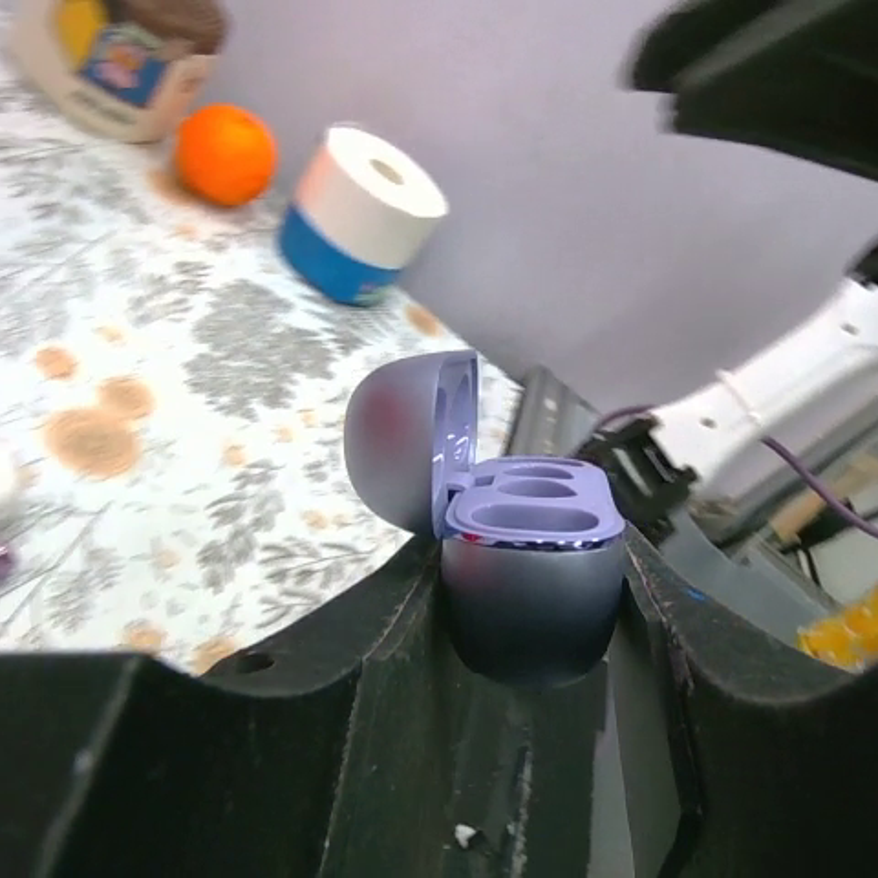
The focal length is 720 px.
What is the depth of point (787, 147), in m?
0.182
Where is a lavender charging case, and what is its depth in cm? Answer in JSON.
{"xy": [516, 577], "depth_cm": 9.6}
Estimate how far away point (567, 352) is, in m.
0.791
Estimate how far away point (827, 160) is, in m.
0.189
